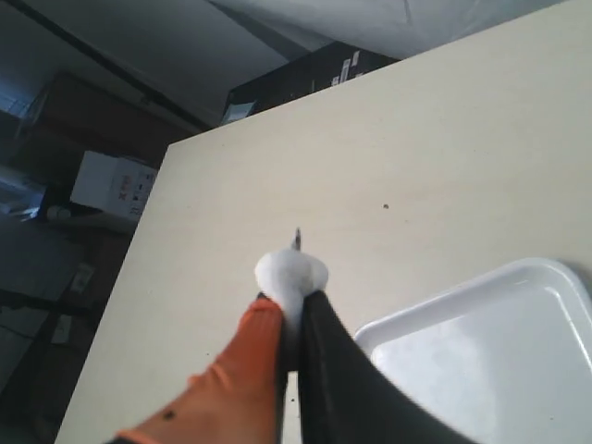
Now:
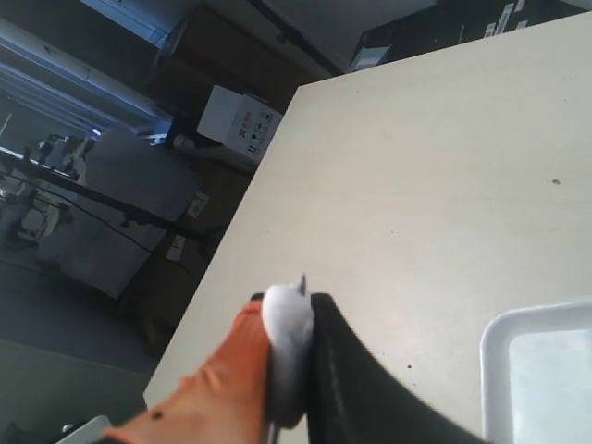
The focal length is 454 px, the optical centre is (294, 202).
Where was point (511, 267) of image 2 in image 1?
[363, 287]
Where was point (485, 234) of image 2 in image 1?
[341, 261]
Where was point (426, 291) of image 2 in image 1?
hidden
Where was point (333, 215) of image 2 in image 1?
[214, 265]
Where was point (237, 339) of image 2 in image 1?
on the gripper
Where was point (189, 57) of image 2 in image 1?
[54, 125]
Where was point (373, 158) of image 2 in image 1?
[244, 206]
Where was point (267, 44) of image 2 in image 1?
[140, 106]
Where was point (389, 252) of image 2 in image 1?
hidden
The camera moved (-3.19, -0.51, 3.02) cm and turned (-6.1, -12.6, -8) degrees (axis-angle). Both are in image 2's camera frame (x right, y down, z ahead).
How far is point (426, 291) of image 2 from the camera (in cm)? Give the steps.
Same point in image 1: hidden, so can't triangulate
Estimated depth ≈ 45.2 cm
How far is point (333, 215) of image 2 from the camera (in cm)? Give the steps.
Same point in image 1: (214, 265)
Lens distortion: small
Without the rotation = (214, 265) rotated by (6.1, 12.6, 8) degrees = (310, 211)
Disparity in x = 310 - 333 = -23 px
Pixels from centre = 310 - 294 = 16 px
Depth = (focal length · move right - pixels from centre · move ahead) / disparity = (454 · (-3.19) - 16 · 3.02) / (-23) = (-1448.26 - 48.32) / (-23) = -1496.58 / (-23) = 65.1 cm
